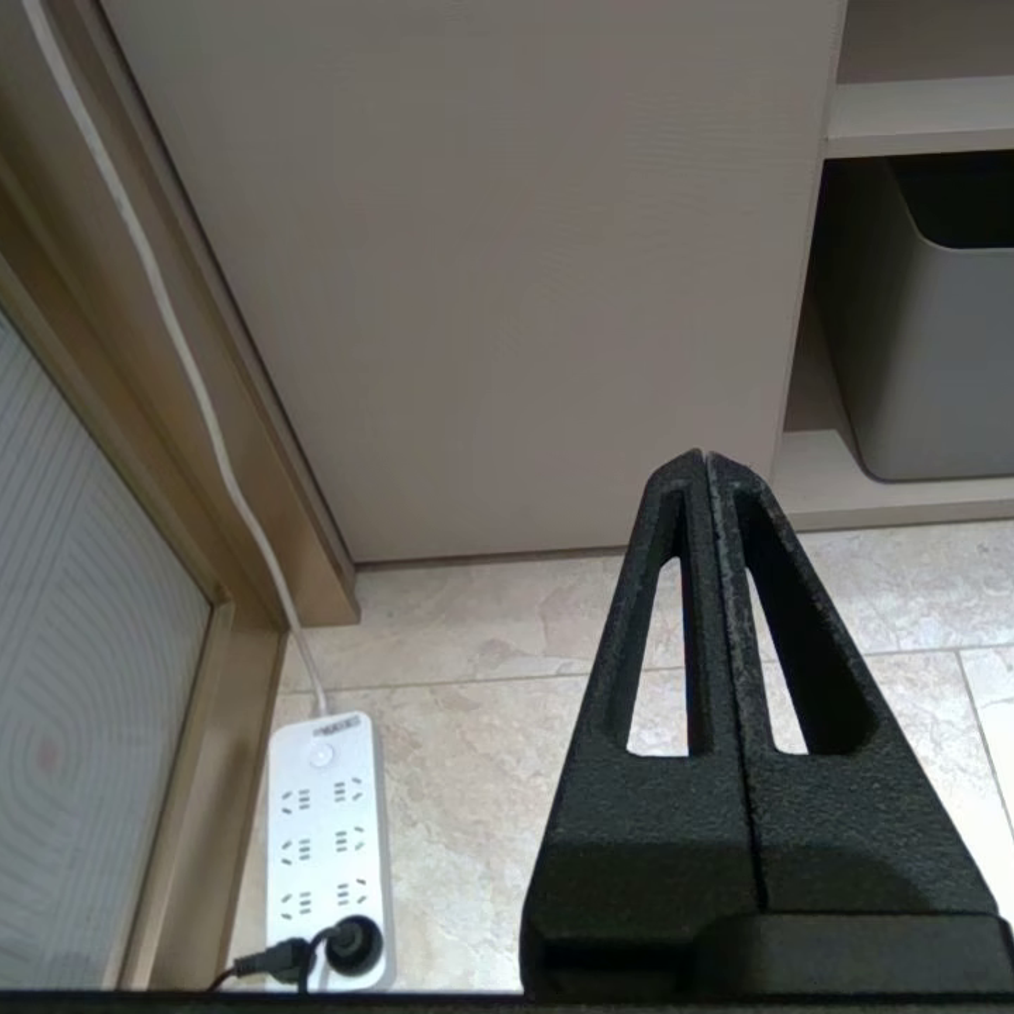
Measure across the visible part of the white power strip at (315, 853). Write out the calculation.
Real size: about 9.6 cm
Opposite edges: (268, 857), (386, 849)
Size in the image = sqrt((386 - 268)^2 + (857 - 849)^2) = 118 px
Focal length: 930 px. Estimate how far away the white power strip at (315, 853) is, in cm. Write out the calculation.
Depth = focal length * real size / size in the image = 930 * 9.6 / 118 = 75.7 cm
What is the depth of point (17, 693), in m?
0.53
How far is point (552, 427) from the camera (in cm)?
78.6
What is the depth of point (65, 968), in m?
0.56
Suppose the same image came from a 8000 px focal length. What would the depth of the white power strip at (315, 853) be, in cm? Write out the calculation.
Depth = focal length * real size / size in the image = 8000 * 9.6 / 118 = 650.8 cm
